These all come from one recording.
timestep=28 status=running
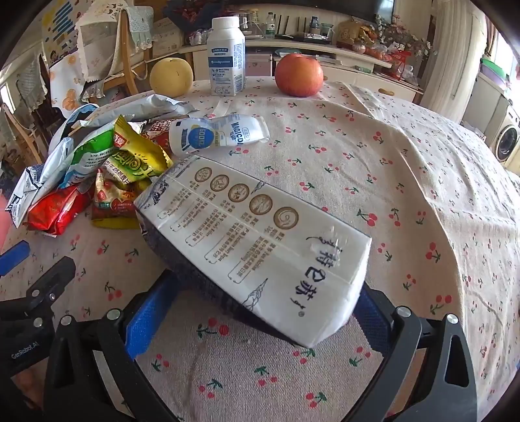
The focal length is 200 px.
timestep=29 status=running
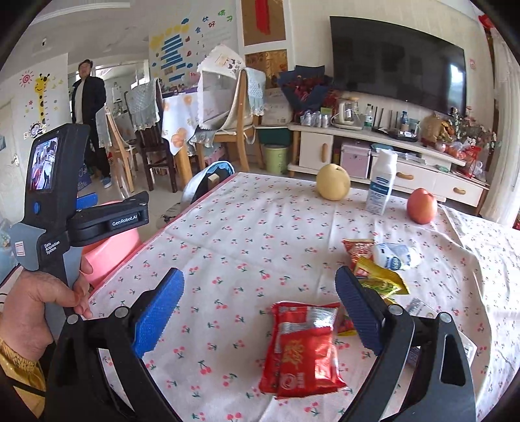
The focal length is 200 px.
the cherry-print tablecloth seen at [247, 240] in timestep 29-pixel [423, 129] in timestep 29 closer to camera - the cherry-print tablecloth seen at [247, 240] in timestep 29
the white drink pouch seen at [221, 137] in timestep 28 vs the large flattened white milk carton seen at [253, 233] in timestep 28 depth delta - 69mm
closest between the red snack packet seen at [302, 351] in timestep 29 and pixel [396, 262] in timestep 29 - the red snack packet seen at [302, 351] in timestep 29
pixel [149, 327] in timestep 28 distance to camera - 69mm
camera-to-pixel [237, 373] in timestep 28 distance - 83mm
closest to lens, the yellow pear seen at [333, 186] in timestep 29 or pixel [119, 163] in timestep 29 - the yellow pear seen at [333, 186] in timestep 29
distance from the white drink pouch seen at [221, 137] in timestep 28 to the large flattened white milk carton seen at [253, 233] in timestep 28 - 107mm
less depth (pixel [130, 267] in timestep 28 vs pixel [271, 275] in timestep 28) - pixel [271, 275] in timestep 28
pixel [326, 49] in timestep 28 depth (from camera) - 904mm
